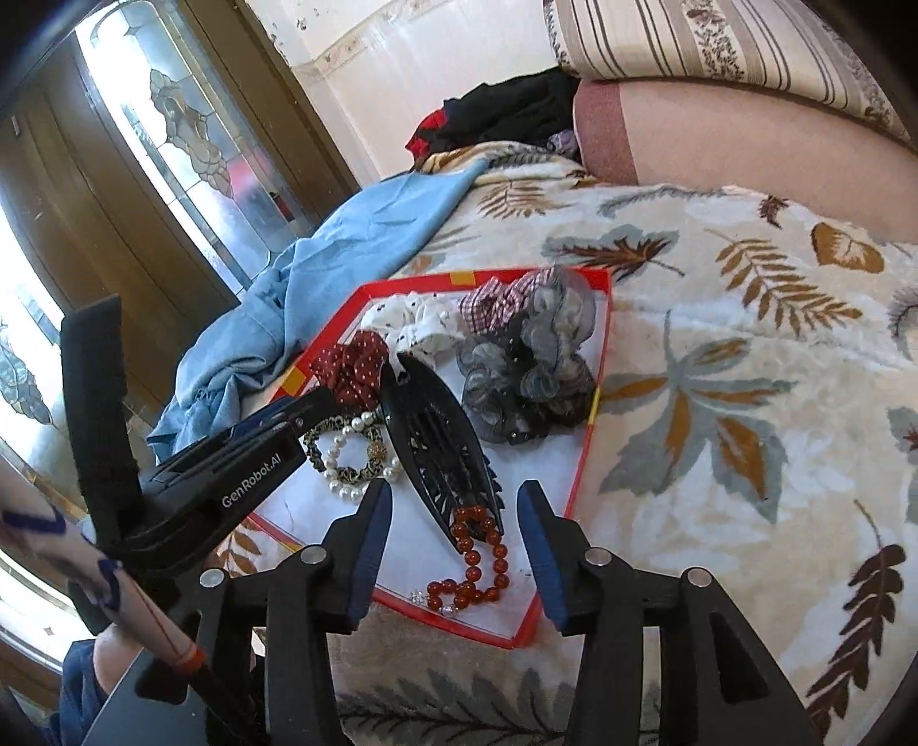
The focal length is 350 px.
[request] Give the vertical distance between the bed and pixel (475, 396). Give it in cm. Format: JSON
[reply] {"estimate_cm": 2.7}
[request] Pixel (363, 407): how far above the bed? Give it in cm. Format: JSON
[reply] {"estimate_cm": 2.5}
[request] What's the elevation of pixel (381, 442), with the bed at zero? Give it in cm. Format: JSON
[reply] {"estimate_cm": 1.6}
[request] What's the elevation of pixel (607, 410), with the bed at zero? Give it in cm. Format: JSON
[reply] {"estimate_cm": 0.0}
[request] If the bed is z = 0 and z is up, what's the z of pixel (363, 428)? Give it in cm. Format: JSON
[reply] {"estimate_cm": 1.8}
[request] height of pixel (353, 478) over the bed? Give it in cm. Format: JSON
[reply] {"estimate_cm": 1.6}
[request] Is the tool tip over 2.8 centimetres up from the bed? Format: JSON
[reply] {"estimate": true}
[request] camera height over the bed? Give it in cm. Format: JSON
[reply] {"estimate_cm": 18.5}
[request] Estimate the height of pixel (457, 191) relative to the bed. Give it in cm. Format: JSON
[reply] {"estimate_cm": 2.7}
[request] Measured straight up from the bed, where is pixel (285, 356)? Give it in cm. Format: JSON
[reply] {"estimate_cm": 1.6}
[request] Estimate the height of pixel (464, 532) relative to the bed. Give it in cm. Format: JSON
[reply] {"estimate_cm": 2.7}
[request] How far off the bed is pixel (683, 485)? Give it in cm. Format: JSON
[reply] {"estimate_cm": 0.0}
